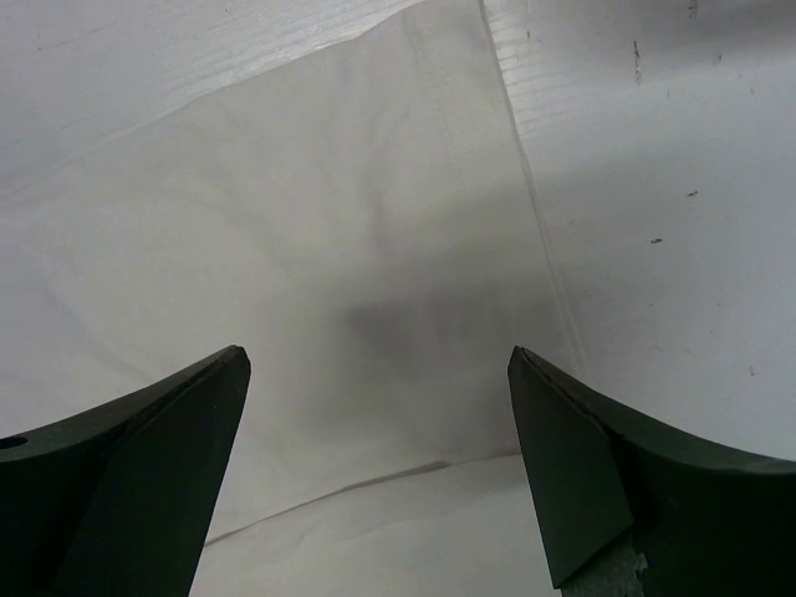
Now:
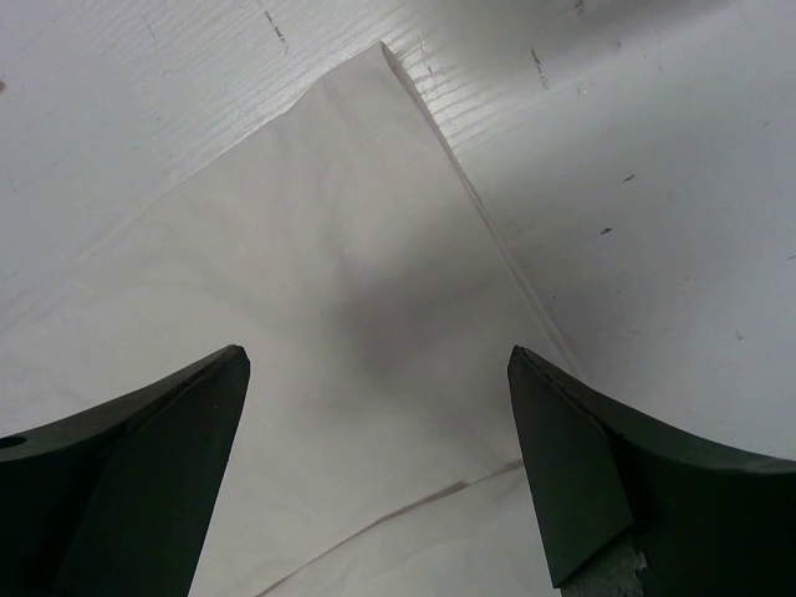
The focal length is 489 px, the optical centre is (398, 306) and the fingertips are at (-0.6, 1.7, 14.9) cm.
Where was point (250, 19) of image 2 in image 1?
out of view
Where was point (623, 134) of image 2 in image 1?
[699, 149]
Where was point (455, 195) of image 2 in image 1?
[512, 170]
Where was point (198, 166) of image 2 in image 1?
[255, 72]
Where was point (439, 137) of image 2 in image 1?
[508, 105]
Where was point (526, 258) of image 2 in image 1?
[568, 251]
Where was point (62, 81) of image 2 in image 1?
out of view
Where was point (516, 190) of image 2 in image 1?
[576, 180]
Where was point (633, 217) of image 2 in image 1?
[687, 233]
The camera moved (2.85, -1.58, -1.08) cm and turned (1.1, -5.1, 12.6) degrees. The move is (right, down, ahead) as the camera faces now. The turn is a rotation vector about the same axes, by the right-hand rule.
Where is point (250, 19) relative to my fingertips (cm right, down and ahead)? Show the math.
In image 1: out of view, so can't triangulate
Estimated depth: about 18.9 cm
Right of the camera = (x - centre x) * depth / focal length = (250 - 398) * 18.9 / 489 = -5.7 cm
Down from the camera = (y - centre y) * depth / focal length = (19 - 306) * 18.9 / 489 = -11.1 cm
From the fingertips = (right, down, depth) - fingertips = (-5.7, -11.1, 18.9) - (-0.6, 1.7, 14.9) = (-5.1, -12.8, 4.0) cm
Between the fingers? no
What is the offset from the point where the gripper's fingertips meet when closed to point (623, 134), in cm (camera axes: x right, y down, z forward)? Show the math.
In image 1: (699, 149)
Lens distortion: small
Without the rotation = (699, 149) rotated by (-1.1, 5.1, -12.6) degrees = (716, 81)
Disparity in x = 716 - 623 = 93 px
Pixels from centre = 716 - 398 = 318 px
Depth = (focal length * move right - pixels from centre * move ahead) / disparity = (489 * 2.85 - 318 * (-1.08)) / 93 = (1393.65 - (-343.44)) / 93 = 1737.09 / 93 = 18.7 cm
Right of the camera: about 8.7 cm
Down from the camera: about -6.6 cm
From the fingertips = (right, down, depth) - fingertips = (8.7, -6.6, 18.7) - (-0.6, 1.7, 14.9) = (9.3, -8.3, 3.8) cm
Between the fingers? no
